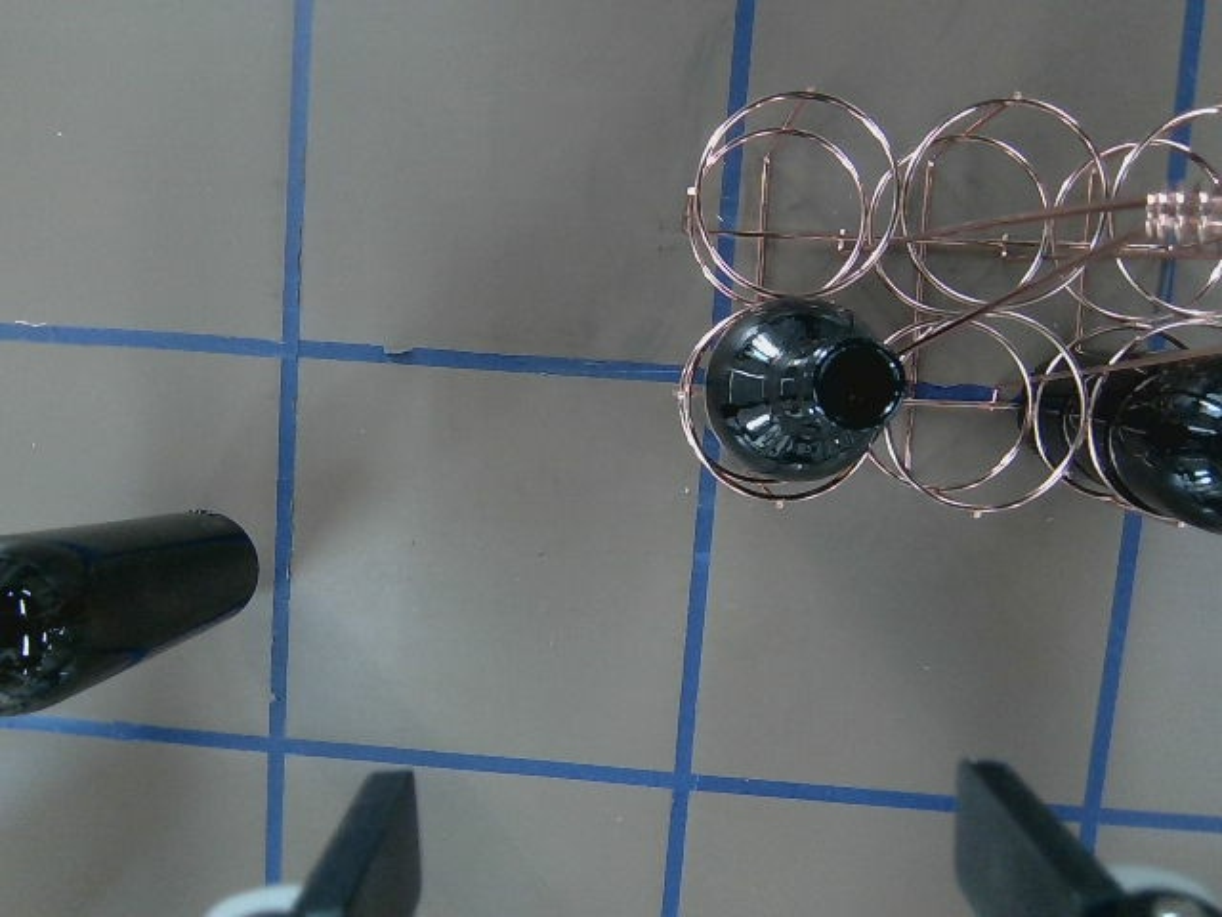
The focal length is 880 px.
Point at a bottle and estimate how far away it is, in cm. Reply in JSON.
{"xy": [96, 597], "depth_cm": 36.4}
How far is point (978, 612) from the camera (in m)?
0.500
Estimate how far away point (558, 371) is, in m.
0.498
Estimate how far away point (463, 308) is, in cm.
49.7
